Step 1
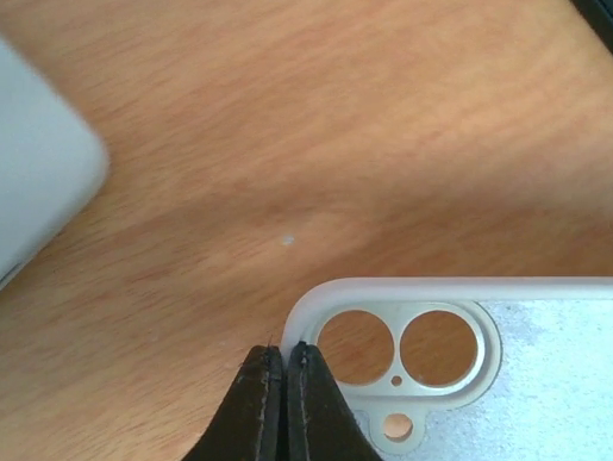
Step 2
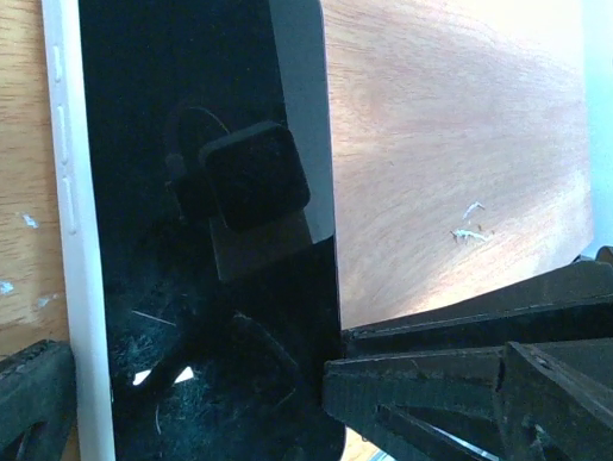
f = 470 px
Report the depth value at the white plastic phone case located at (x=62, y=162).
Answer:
~9.0 cm.
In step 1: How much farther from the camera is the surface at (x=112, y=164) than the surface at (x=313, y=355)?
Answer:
~5.3 cm.
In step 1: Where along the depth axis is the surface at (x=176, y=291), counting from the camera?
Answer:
~14.5 cm.
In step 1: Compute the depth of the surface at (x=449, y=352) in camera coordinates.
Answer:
~15.1 cm.
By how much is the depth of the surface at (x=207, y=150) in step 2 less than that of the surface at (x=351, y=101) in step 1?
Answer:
3.7 cm.
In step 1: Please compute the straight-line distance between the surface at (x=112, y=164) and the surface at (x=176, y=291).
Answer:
~4.4 cm.
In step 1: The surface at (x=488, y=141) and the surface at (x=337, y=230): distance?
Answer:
~5.5 cm.
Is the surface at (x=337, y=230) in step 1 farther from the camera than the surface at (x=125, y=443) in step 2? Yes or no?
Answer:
Yes.
